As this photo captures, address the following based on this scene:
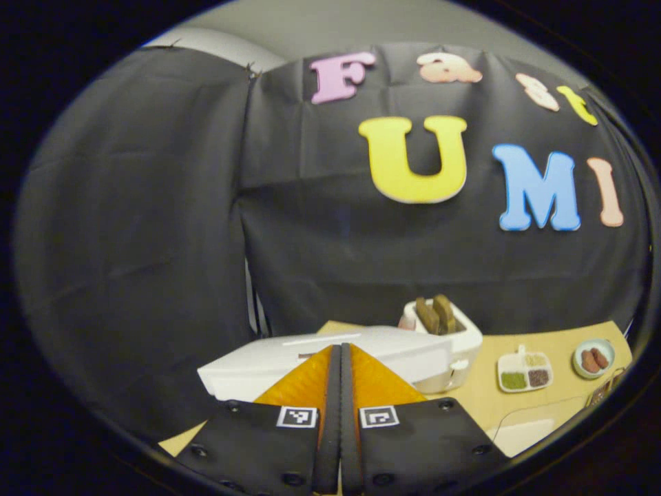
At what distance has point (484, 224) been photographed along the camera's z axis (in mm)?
556

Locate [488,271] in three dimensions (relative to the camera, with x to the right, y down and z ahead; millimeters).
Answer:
(511, 84, 575)

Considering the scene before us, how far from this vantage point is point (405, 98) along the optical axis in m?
0.581

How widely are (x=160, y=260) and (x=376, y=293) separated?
74.4cm

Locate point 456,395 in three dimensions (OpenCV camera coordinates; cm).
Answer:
(28.2, 38.0, 32.6)

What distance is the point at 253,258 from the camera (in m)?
0.875

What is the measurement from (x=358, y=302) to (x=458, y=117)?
827mm

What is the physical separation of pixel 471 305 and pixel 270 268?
0.776 metres

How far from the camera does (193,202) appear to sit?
2.162 feet

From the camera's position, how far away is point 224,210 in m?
0.784

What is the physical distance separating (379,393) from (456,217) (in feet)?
2.133

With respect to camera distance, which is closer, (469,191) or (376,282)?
(469,191)

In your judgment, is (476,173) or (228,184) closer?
(476,173)

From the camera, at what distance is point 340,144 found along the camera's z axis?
69.6cm

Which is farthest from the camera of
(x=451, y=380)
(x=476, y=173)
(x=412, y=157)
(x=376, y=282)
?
(x=376, y=282)

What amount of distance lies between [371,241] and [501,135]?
639 millimetres

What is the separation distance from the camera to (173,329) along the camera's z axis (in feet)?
1.820

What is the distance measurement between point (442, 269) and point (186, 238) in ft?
2.836

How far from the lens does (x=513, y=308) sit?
55.1 centimetres

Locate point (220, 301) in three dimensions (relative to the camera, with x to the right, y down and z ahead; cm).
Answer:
(-42.5, 23.0, 74.8)

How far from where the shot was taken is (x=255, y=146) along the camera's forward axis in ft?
2.661

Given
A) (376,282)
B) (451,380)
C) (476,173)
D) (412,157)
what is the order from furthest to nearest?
(376,282), (412,157), (476,173), (451,380)

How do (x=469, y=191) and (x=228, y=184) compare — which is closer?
(x=469, y=191)
